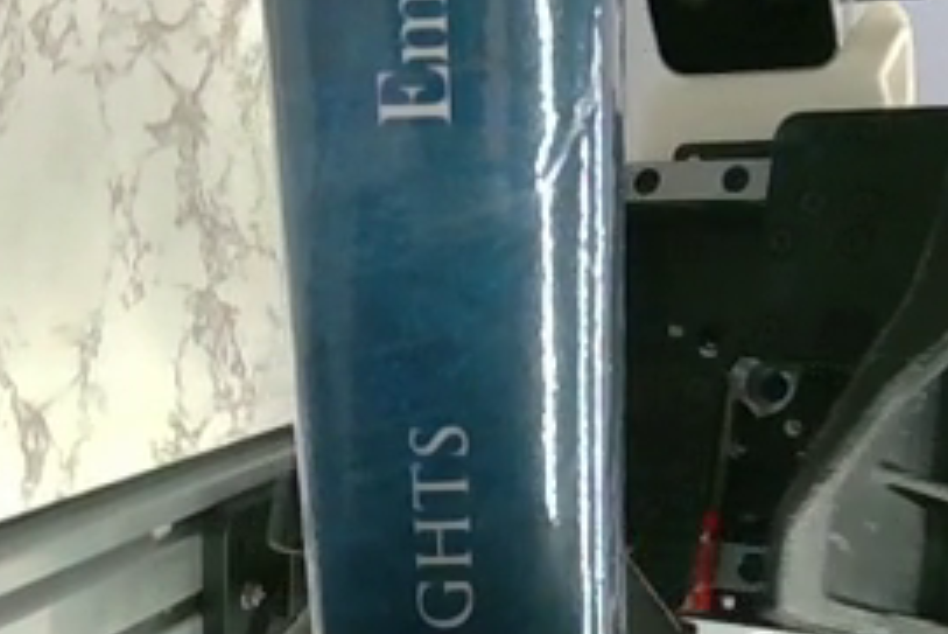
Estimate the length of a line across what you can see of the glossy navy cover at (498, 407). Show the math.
Real size ≈ 1.9 cm
Edges: (298, 415), (612, 403)
Apparent size = √((612 - 298)² + (415 - 403)²) = 314 px
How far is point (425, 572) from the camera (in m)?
0.084
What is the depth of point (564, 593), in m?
0.085
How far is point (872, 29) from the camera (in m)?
0.288
